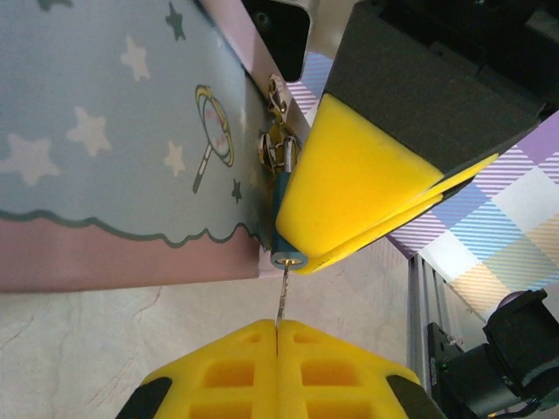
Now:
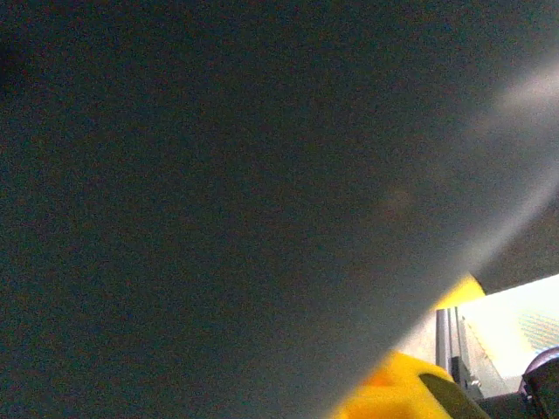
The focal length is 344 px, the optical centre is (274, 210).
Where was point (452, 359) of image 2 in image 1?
[427, 326]
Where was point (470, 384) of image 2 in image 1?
[447, 345]
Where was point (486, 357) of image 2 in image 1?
[472, 311]
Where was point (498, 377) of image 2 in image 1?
hidden
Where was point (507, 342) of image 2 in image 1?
[488, 291]
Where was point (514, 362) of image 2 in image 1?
hidden
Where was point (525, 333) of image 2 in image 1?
[501, 279]
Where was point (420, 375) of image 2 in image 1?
on the gripper
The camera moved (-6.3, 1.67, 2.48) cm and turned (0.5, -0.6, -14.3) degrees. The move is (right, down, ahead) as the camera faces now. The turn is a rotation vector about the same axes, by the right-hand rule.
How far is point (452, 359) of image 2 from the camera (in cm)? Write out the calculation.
In image 1: (427, 326)
Lens distortion: small
Corrected for the turn = (427, 326) rotated by (-0.5, 0.6, 14.3) degrees = (398, 365)
Parallax in x = 398 - 452 = -54 px
Pixels from centre = 398 - 274 = 124 px
Depth = (focal length · move right - pixels from centre · move ahead) / parallax = (344 · (-6.3) - 124 · 2.48) / (-54) = (-2167.2 - 307.52) / (-54) = -2474.72 / (-54) = 45.8 cm
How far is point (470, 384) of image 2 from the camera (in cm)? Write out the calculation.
In image 1: (447, 345)
Lens distortion: small
Corrected for the turn = (447, 345) rotated by (-0.5, 0.6, 14.3) degrees = (413, 389)
Parallax in x = 413 - 470 = -57 px
Pixels from centre = 413 - 274 = 139 px
Depth = (focal length · move right - pixels from centre · move ahead) / parallax = (344 · (-6.3) - 139 · 2.48) / (-57) = (-2167.2 - 344.72) / (-57) = -2511.92 / (-57) = 44.1 cm
